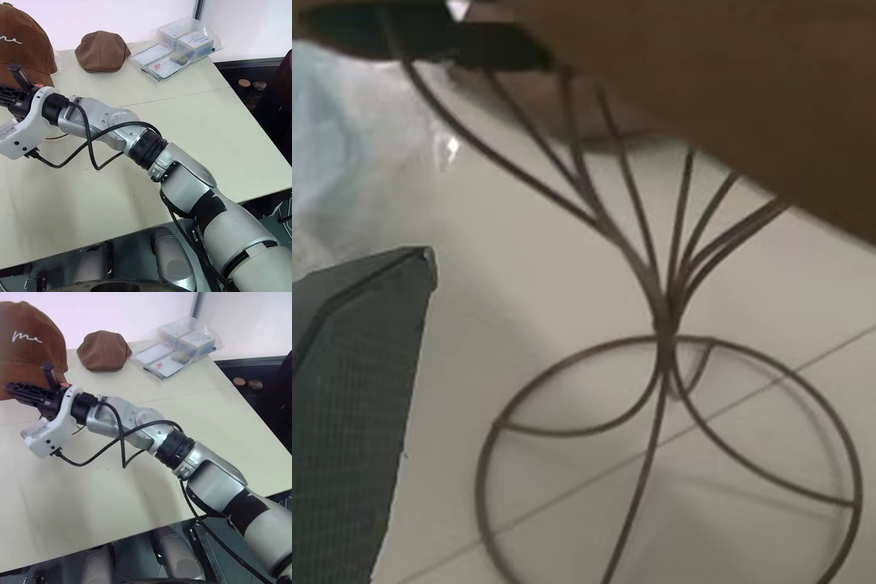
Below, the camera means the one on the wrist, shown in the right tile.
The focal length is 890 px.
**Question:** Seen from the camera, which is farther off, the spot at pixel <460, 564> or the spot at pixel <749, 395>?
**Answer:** The spot at pixel <749, 395>

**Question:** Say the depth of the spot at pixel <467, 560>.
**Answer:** 340 mm

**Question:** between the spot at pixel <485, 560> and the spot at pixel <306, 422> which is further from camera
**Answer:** The spot at pixel <485, 560>

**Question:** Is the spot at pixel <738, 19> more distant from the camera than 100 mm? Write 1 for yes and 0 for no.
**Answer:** 1

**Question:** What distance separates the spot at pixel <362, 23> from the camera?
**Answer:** 173 mm

